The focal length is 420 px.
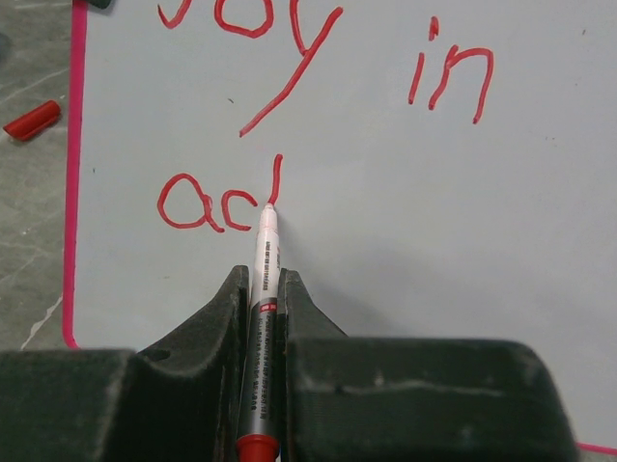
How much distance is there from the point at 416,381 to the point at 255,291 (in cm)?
10.8

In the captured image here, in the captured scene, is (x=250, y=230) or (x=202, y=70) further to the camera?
(x=250, y=230)

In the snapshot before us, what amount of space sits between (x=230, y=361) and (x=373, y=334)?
0.167 meters

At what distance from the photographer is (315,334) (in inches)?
3.50

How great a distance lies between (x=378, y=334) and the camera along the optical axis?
0.800 feet

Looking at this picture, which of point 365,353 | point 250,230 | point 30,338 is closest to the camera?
point 365,353

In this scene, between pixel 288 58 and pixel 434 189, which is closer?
pixel 288 58

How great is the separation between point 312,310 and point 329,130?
104 millimetres

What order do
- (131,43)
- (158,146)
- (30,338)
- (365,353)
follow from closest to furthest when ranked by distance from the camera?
(365,353) → (131,43) → (158,146) → (30,338)

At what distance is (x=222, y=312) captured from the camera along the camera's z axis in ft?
0.340

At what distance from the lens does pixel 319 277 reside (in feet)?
0.731

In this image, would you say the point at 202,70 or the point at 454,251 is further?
the point at 454,251

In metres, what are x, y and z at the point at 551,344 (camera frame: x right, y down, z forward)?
(0.146, 0.069, 0.259)

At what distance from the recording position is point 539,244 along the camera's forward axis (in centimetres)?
22.3

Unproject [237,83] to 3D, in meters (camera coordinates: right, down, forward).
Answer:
(-0.030, -0.063, 0.176)

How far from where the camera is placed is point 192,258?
21.3 cm

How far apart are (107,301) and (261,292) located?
0.419 feet

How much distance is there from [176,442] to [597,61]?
0.214m

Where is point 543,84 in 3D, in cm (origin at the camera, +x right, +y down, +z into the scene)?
(10.1, -6.4, 18.5)

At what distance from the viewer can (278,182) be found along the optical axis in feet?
0.647

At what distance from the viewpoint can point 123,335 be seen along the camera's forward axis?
0.765ft

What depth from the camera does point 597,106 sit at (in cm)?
19.1

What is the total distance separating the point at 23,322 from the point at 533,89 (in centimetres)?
31.3
